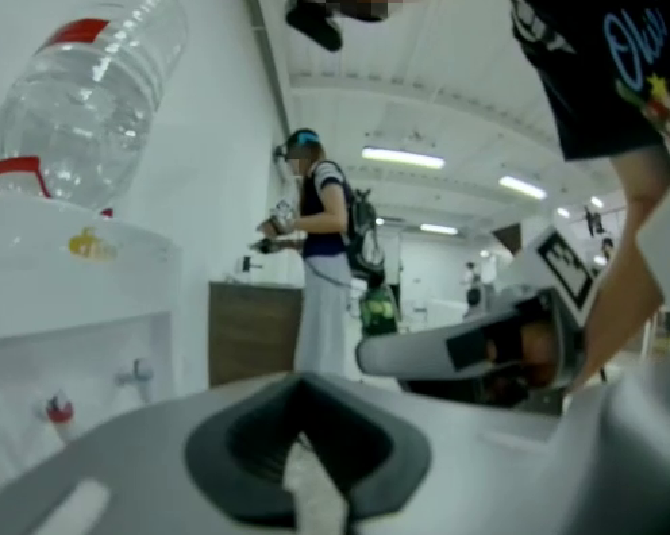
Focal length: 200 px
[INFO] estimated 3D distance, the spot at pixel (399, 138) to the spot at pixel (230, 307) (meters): 3.27
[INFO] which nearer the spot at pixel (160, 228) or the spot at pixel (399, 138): spot at pixel (160, 228)
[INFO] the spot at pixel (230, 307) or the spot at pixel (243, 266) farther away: spot at pixel (243, 266)
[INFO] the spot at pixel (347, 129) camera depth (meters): 2.61
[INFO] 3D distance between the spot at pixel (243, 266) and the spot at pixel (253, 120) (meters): 1.10
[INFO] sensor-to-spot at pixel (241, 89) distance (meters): 0.96
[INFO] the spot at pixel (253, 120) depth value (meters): 1.25
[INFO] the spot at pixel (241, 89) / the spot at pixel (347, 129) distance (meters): 2.01
